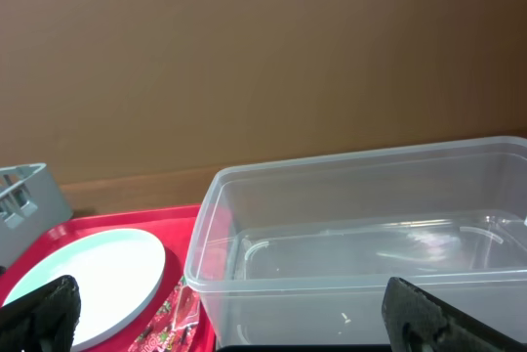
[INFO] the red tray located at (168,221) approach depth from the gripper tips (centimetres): 33.1
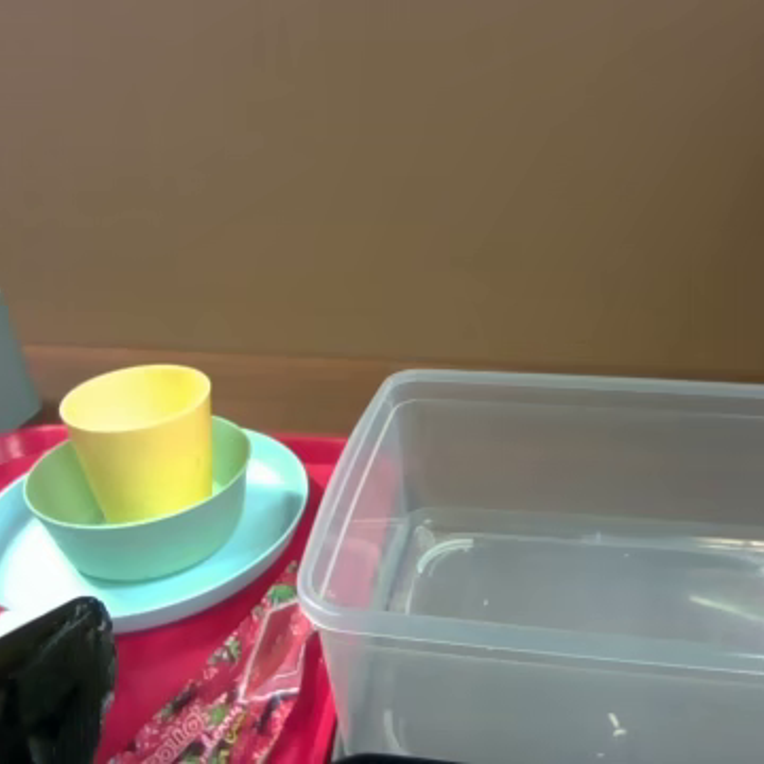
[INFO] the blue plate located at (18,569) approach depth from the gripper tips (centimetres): 21.6
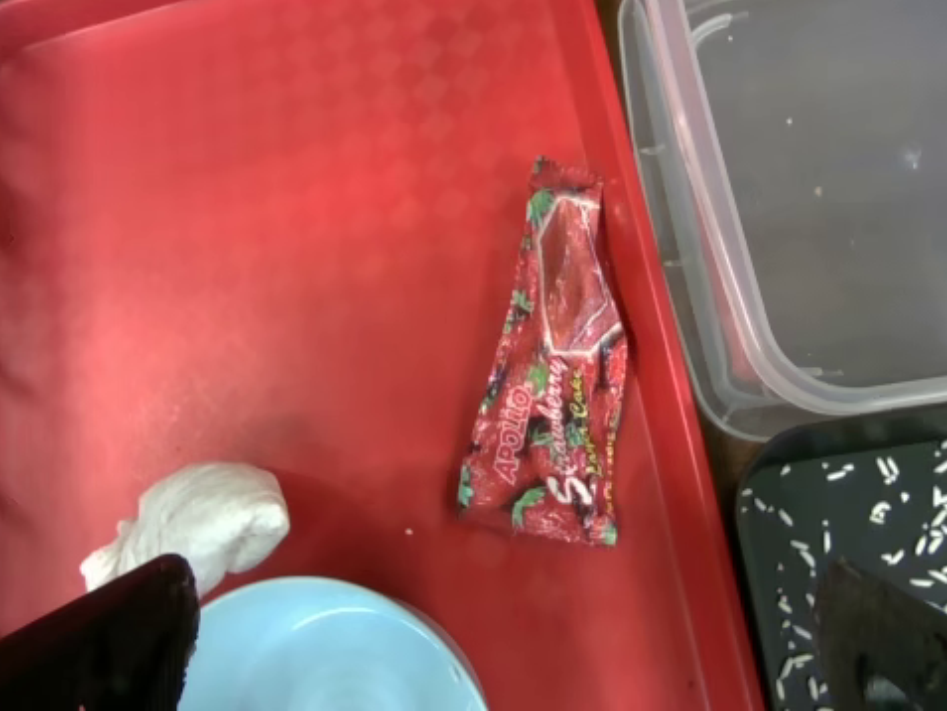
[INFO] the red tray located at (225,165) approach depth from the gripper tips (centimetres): 20.9
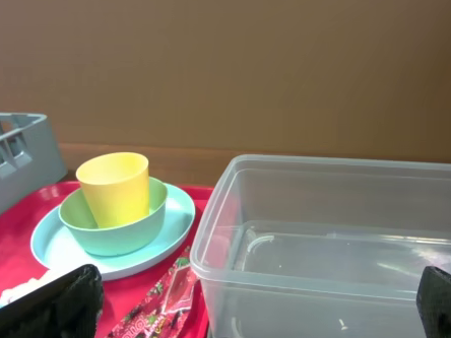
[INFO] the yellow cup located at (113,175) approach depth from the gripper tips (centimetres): 25.7
